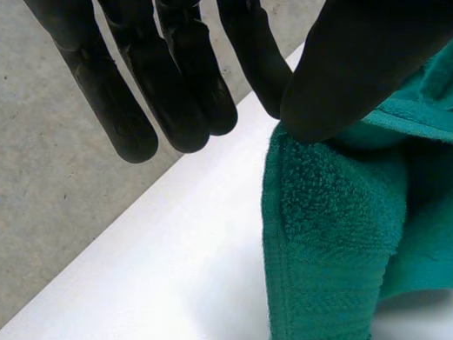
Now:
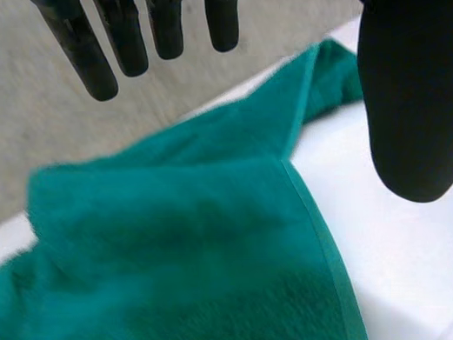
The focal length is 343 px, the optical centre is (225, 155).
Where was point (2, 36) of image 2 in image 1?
[30, 120]
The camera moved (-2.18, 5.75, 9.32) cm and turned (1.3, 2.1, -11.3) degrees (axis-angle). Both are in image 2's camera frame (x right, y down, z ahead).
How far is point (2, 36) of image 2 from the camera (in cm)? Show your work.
Same point in image 1: (30, 120)
Lens distortion: small
With the camera's turn undone = (30, 120) rotated by (-1.3, -2.1, 11.3) degrees = (24, 88)
Shift in y = 88 - 36 = 52 px
Pixels from centre = 88 - 155 = -67 px
Depth = (focal length × move down - pixels from centre × move ahead) / shift = (343 × 5.75 - (-67) × 9.32) / 52 = (1972.25 - (-624.44)) / 52 = 2596.69 / 52 = 49.9 cm
